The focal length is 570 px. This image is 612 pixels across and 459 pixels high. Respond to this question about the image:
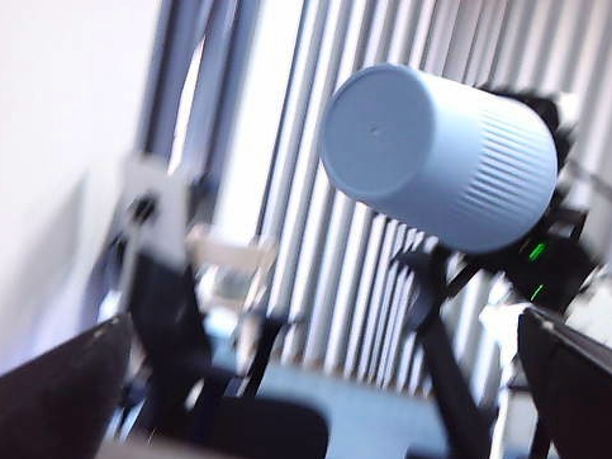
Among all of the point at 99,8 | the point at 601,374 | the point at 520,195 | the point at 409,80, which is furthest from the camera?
the point at 99,8

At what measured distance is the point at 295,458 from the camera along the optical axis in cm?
188.7

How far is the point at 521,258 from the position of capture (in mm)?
459

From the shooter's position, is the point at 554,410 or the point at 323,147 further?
the point at 323,147

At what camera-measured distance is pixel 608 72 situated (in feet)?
9.026

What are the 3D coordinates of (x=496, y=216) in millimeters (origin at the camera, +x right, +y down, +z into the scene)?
(122, -9, 365)

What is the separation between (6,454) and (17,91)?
111.1 centimetres

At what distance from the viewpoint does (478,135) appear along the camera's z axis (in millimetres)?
344

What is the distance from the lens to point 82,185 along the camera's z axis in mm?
1356

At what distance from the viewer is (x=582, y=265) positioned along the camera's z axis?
0.446 meters

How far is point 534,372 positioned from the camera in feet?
0.402

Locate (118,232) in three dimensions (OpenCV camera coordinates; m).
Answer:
(-0.522, 0.008, 1.625)

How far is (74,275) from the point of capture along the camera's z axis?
1440 millimetres

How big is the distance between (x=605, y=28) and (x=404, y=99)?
2895mm

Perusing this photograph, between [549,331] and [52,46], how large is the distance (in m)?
1.188

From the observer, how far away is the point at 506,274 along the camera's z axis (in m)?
0.470

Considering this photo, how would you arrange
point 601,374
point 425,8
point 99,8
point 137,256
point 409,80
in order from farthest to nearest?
point 425,8 → point 137,256 → point 99,8 → point 409,80 → point 601,374

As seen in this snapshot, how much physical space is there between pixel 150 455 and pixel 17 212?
0.537 m

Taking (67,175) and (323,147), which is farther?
(67,175)

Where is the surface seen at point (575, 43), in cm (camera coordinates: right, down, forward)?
(130.9, -90.2, 274.1)

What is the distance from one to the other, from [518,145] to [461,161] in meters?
0.048

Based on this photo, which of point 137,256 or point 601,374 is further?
point 137,256

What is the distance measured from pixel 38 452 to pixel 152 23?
150.7 cm
